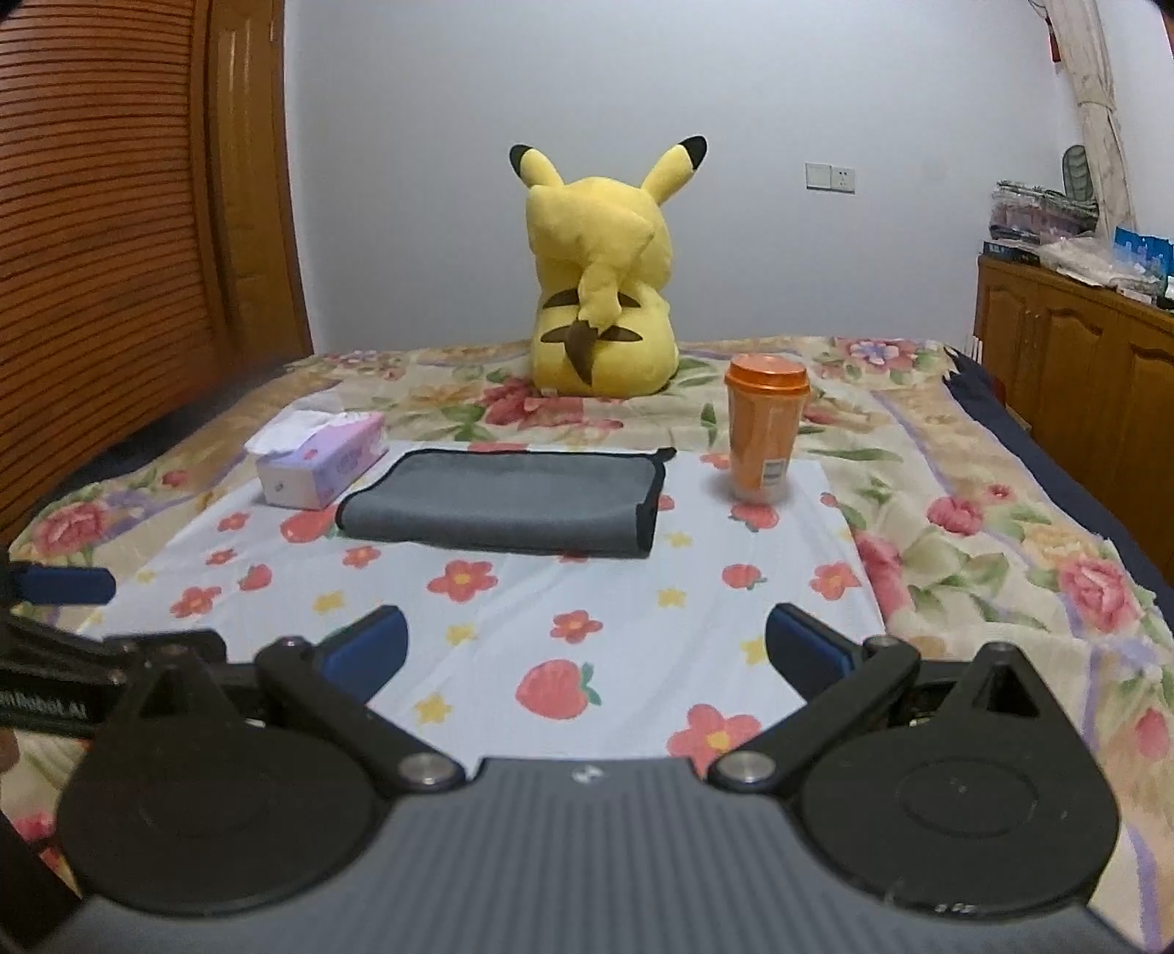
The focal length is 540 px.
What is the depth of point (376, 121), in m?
1.551
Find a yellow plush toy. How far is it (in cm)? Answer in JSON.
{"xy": [601, 246], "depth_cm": 72.9}
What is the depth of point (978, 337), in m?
1.537
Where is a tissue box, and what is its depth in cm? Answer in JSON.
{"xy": [303, 478], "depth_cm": 52.0}
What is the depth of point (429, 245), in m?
1.769
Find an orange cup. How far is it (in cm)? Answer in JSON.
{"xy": [768, 389], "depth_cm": 45.7}
